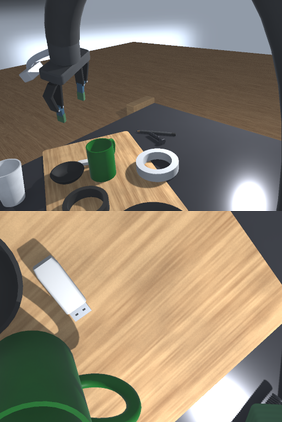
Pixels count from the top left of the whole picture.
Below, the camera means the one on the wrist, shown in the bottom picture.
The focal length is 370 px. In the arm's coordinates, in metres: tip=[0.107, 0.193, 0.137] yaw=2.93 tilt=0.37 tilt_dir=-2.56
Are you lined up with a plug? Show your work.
Plug: at (61, 288)
Where the gripper would land: (57, 270)
Error right in the image ≈ 0.003 m
Error up in the image ≈ -0.012 m
Image right, in the arm's axes = (cos(yaw), sin(yaw)) = (cos(2.93), sin(2.93)) = (-0.978, 0.210)
Image up, in the arm's axes = (-sin(yaw), cos(yaw)) = (-0.210, -0.978)
Move = error right · image right + error up · image up = 0.003 · (-0.978, 0.210) + (-0.012) · (-0.210, -0.978) = (0.000, 0.012) m
Target = tip + move = (0.107, 0.193) + (0.000, 0.012) = (0.107, 0.205) m
Length of the move = √(0.000² + 0.012²) = 0.012 m
Lined up (within 0.02 m)? 0.012 < 0.02, so yes
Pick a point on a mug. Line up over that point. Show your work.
Mug: at (42, 382)
Where the gripper would land: (57, 270)
Error right in the image ≈ -0.013 m
Error up in the image ≈ -0.047 m
Image right, in the arm's axes = (cos(yaw), sin(yaw)) = (cos(2.93), sin(2.93)) = (-0.978, 0.210)
Image up, in the arm's axes = (-sin(yaw), cos(yaw)) = (-0.210, -0.978)
Move = error right · image right + error up · image up = -0.013 · (-0.978, 0.210) + (-0.047) · (-0.210, -0.978) = (0.023, 0.043) m
Target = tip + move = (0.107, 0.193) + (0.023, 0.043) = (0.130, 0.236) m
Length of the move = √(0.023² + 0.043²) = 0.049 m
Lined up already (within 0.02 m)? 0.049 ≥ 0.02, so no
